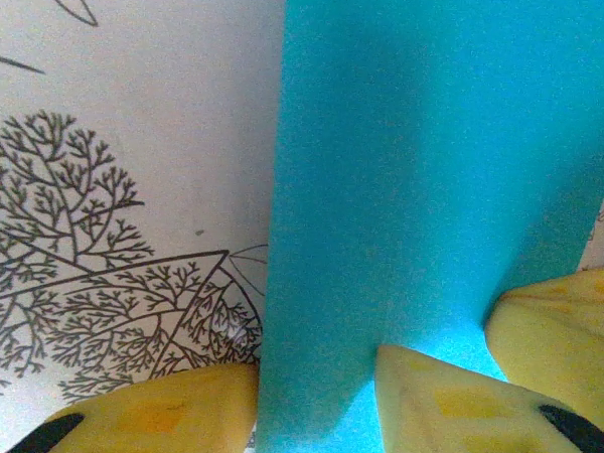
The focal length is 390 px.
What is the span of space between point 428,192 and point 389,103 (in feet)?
0.070

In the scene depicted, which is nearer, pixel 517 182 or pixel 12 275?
pixel 12 275

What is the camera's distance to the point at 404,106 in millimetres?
72

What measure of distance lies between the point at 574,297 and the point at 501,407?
0.048m

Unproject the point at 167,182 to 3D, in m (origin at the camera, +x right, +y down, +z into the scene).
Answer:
(-0.023, -0.007, 0.067)

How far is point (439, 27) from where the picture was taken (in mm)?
68

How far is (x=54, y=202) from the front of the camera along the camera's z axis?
63mm

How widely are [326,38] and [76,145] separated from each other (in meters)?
0.043

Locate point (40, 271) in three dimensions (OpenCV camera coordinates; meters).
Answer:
(-0.045, 0.008, 0.066)

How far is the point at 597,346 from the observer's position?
0.252 feet

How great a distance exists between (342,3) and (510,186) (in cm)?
5.5

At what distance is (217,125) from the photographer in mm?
65

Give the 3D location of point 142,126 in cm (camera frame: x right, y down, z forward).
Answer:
(-2.5, -1.6, 6.2)

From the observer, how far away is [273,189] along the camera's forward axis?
72mm

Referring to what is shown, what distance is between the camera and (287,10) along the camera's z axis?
6.1cm

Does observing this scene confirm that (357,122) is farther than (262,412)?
No

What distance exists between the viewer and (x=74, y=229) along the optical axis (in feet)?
0.214

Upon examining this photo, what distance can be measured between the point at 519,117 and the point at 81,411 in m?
0.100

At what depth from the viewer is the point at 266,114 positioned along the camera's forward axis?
0.067m

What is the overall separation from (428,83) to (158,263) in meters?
0.060

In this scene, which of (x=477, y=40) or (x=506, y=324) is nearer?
(x=477, y=40)
